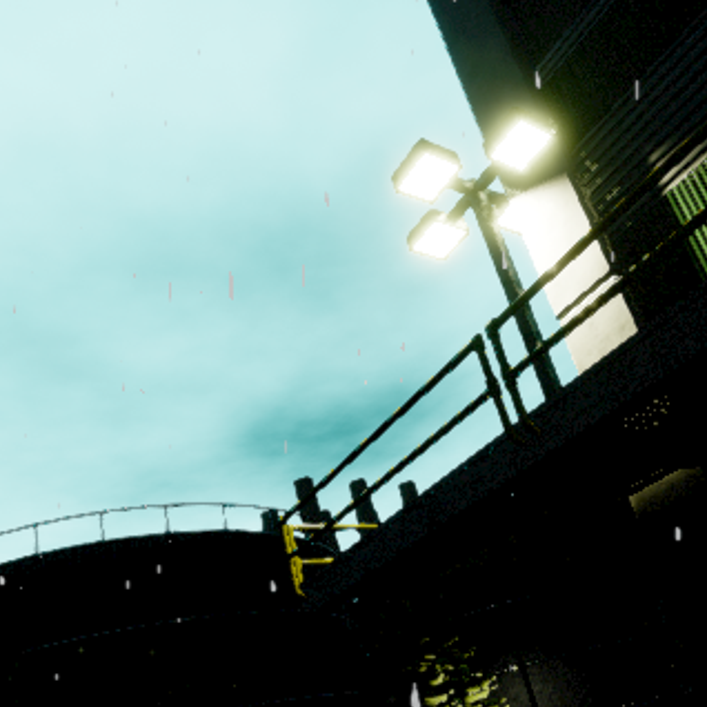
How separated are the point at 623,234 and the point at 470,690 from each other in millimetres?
26038

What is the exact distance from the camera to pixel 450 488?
634 centimetres

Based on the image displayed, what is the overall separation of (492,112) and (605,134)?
2.03 m

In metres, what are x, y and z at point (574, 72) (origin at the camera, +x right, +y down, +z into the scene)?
(2.91, -3.54, 9.95)

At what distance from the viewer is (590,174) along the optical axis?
30.9ft

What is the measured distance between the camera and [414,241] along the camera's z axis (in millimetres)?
10891

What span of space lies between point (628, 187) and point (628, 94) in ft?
3.73

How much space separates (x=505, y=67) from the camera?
10767 millimetres

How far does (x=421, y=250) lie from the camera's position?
11.1 metres

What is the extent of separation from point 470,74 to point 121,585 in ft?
61.0

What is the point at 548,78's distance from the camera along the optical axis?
10339mm

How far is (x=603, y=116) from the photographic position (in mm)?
9415

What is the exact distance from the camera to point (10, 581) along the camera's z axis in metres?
22.7

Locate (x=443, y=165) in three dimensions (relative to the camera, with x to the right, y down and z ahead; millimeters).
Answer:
(1203, -2334, 9800)

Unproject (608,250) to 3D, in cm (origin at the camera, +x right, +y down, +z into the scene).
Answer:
(309, -118, 879)

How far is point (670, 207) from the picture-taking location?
8.36m
